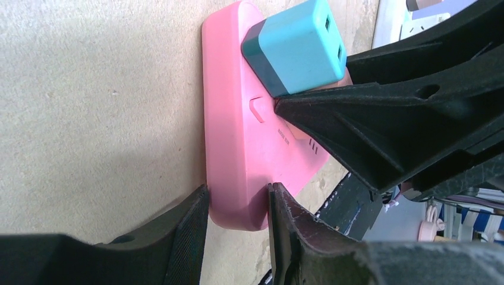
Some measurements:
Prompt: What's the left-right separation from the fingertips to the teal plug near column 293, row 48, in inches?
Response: 1.0 inches right

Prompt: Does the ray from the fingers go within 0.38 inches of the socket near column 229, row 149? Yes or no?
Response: no

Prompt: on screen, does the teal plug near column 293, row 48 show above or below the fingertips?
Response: above

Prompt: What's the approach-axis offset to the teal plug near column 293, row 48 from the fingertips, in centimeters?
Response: 3.8 centimeters

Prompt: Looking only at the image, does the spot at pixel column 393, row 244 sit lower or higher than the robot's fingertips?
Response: lower

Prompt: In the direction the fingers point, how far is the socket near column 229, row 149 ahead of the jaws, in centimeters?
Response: 1.0 centimeters

